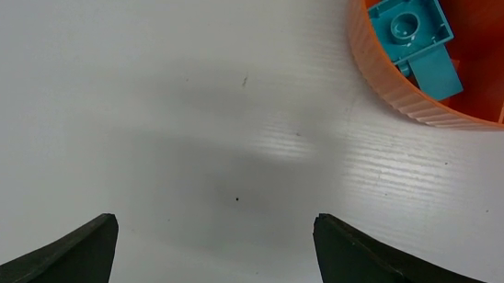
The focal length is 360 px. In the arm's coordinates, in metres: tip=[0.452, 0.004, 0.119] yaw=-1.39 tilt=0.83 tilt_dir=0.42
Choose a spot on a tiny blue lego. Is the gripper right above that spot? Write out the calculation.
Tiny blue lego: at (409, 22)
Where the gripper would land: (259, 188)
Offset right in the image ≈ 0.086 m
Offset up in the image ≈ 0.093 m
Image right, in the arm's axes = (cos(yaw), sin(yaw)) = (cos(-1.39), sin(-1.39)) = (0.180, -0.984)
Image up, in the arm's axes = (-sin(yaw), cos(yaw)) = (0.984, 0.180)
Move = offset right · image right + offset up · image up = 0.086 · (0.180, -0.984) + 0.093 · (0.984, 0.180) = (0.107, -0.068) m
New position = tip + move = (0.452, 0.004) + (0.107, -0.068) = (0.559, -0.064) m
Distance to move = √(0.107² + (-0.068)²) = 0.127 m
Lined up (within 0.02 m)? 0.127 ≥ 0.02, so no
